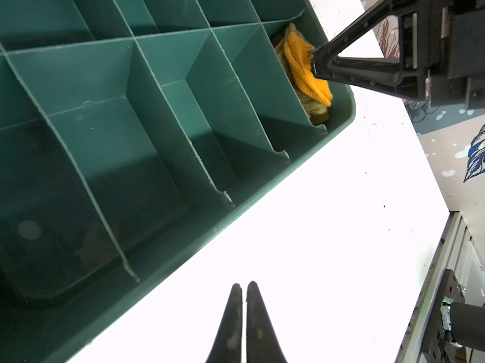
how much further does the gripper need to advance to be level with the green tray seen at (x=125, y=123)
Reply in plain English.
Moving straight along its axis, the tool tip reaches the level of the green tray after 11.4 cm.

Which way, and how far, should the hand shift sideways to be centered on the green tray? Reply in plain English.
The side-to-side move that centers the gripper on the green tray is 9.5 cm to the left.

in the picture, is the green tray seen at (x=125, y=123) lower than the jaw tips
No.

